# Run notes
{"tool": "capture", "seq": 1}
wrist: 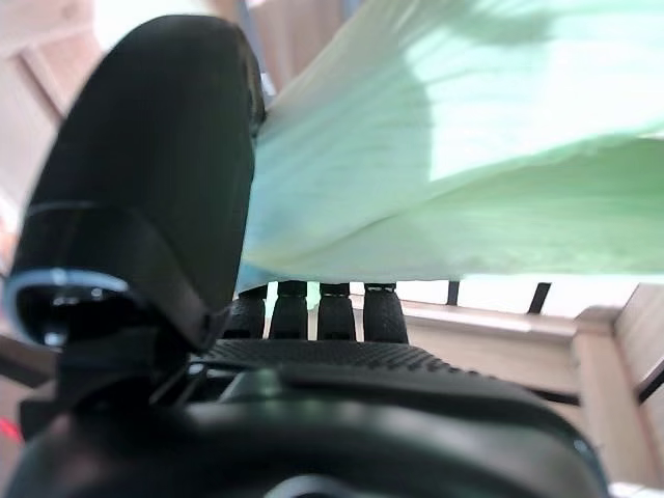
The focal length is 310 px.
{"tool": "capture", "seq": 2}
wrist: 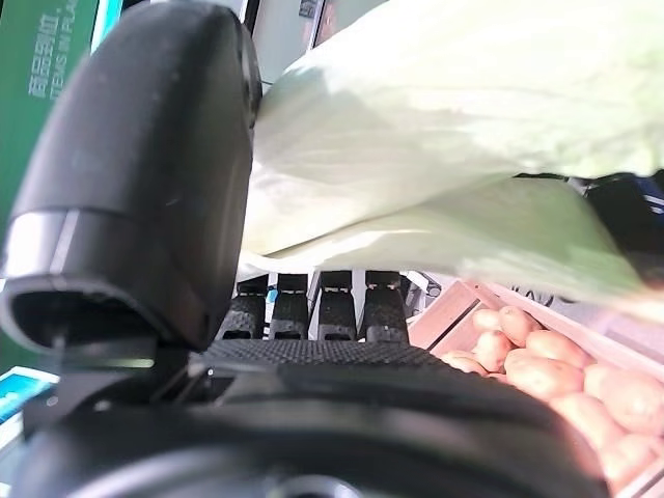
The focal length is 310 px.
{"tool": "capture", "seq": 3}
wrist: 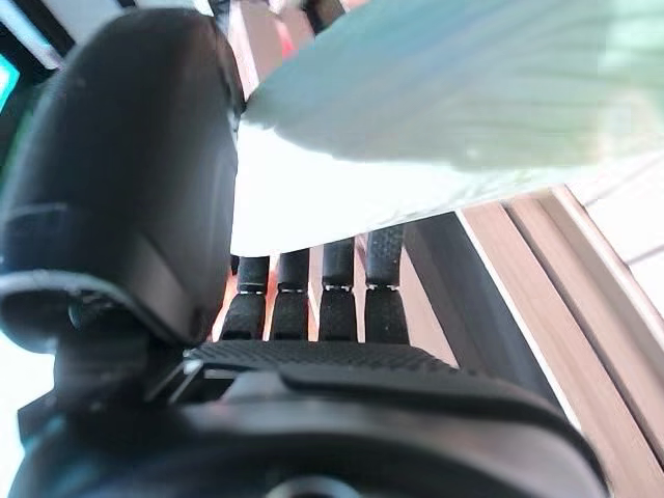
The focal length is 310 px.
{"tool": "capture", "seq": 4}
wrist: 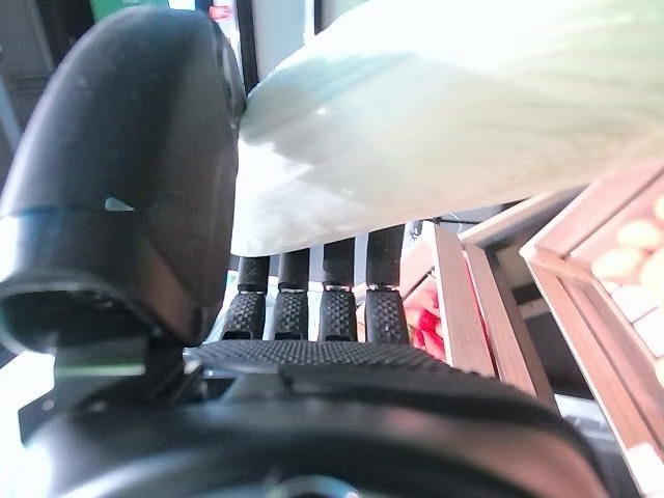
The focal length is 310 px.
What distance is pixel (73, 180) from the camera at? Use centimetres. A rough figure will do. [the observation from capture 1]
5
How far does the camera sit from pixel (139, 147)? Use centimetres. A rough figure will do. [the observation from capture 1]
5
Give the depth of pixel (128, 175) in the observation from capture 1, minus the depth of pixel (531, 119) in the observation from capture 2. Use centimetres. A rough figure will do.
-4
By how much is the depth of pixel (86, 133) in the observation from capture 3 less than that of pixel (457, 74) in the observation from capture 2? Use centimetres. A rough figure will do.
3
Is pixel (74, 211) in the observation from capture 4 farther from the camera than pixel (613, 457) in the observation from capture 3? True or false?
false
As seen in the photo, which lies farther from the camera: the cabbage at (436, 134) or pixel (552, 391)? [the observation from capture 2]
pixel (552, 391)
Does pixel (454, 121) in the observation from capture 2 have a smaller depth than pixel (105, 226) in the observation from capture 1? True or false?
false
